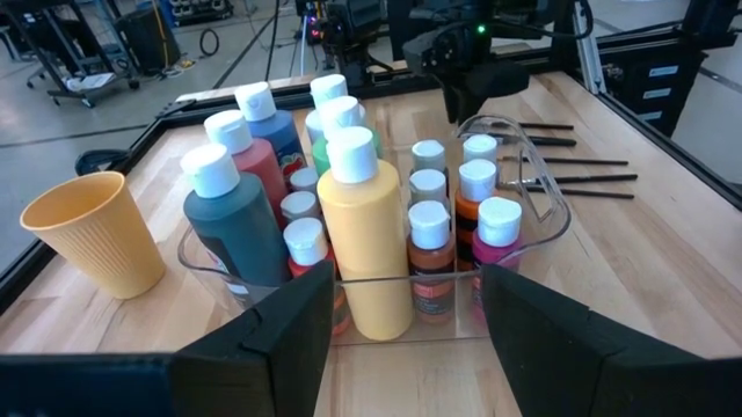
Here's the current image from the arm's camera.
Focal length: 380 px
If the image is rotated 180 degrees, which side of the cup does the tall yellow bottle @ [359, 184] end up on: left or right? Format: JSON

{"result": "left"}

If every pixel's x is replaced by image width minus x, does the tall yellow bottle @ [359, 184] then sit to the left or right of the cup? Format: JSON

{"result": "left"}

